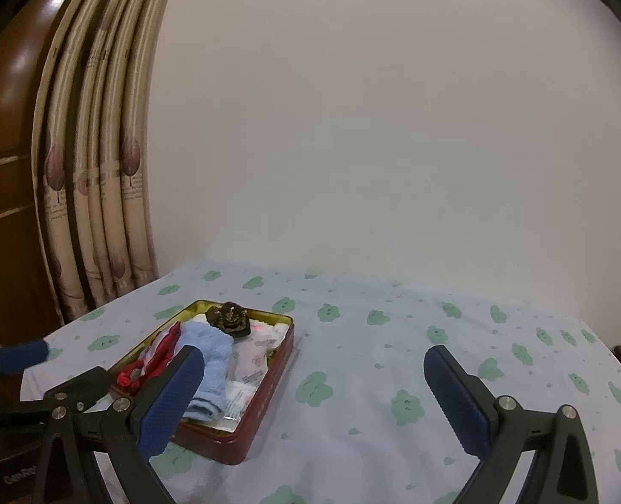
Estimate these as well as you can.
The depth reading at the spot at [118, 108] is 61 cm.
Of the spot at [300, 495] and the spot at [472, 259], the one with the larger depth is the spot at [472, 259].
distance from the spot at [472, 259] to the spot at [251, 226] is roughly 57 cm
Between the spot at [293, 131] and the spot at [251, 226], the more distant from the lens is the spot at [251, 226].
